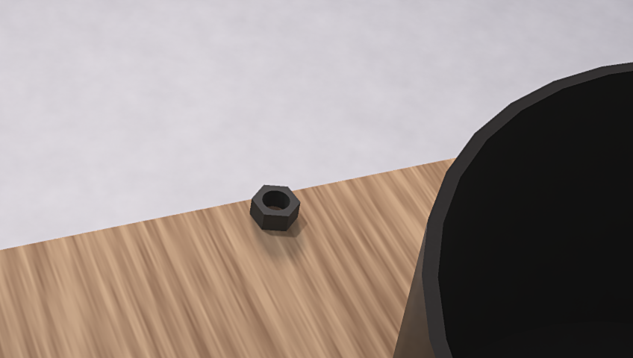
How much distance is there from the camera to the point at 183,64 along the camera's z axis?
1.399m

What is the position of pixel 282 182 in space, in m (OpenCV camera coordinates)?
(-0.038, 0.004, 1.270)

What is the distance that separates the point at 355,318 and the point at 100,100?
1049 mm

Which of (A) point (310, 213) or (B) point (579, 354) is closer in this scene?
(B) point (579, 354)

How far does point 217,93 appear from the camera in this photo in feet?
4.487

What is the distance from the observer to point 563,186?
0.926 feet

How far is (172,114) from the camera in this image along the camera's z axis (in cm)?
132.8

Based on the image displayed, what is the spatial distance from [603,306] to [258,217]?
0.103 metres

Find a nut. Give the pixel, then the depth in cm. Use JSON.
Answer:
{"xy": [277, 200], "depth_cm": 34.8}

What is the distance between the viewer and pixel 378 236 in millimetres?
347

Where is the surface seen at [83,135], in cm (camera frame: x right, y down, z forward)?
(-26.2, -4.9, 128.0)

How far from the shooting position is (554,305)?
31.8cm

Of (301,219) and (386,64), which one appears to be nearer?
(301,219)

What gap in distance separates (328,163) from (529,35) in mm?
413

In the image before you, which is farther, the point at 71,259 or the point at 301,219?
the point at 301,219

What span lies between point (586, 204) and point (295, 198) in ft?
0.301

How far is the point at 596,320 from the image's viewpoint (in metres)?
0.328

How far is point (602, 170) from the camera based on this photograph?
11.19 inches
